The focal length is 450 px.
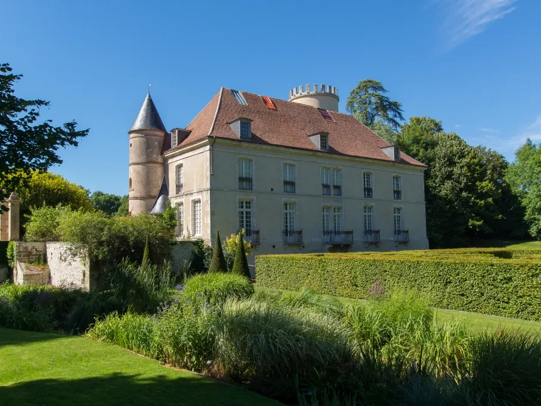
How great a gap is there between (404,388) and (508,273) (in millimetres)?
6714

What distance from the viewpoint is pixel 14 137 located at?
5572 mm

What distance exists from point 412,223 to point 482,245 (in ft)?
36.0

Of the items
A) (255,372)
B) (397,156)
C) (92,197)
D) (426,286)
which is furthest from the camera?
(92,197)

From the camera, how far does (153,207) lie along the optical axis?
2500 centimetres

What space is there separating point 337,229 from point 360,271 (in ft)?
44.5

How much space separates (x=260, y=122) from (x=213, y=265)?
1157 cm

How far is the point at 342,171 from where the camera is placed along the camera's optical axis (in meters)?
27.4

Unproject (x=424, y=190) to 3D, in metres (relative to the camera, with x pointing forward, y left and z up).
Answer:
(33.32, -11.41, 0.91)

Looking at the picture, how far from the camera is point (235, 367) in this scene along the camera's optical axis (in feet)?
19.2

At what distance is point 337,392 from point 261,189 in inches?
749

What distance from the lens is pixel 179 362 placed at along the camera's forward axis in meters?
6.32

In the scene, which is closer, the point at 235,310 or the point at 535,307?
the point at 235,310

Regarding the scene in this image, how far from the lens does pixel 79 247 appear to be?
16412 mm

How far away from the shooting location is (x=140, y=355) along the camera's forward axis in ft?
22.8

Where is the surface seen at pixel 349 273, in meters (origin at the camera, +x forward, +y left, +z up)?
(13.66, -2.41, -2.14)

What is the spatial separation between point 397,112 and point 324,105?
379 inches

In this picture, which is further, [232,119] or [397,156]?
[397,156]

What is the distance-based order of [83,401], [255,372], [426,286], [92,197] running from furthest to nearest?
[92,197]
[426,286]
[255,372]
[83,401]

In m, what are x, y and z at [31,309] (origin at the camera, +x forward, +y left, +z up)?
(10.65, 5.77, -2.58)

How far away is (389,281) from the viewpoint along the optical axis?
12498 mm

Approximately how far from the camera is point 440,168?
34543 mm

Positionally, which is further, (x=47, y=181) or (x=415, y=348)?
(x=47, y=181)
